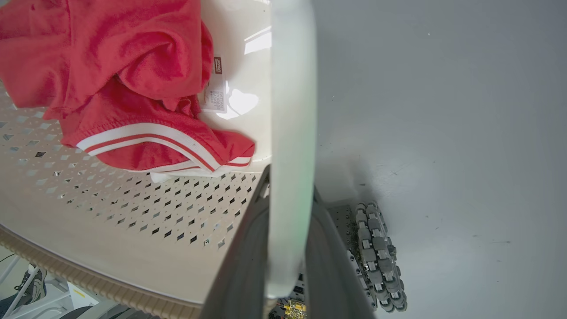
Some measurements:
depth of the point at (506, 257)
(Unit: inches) 18 inches or so.
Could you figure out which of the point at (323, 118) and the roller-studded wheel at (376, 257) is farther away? The point at (323, 118) lies farther out.
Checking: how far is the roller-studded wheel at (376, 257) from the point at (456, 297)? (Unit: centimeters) It comes to 38 centimeters.
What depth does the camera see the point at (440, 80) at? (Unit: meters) I'd estimate 0.38 meters.
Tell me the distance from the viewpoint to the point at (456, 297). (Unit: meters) Somewhere near 0.52 meters.
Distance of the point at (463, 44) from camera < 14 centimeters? no
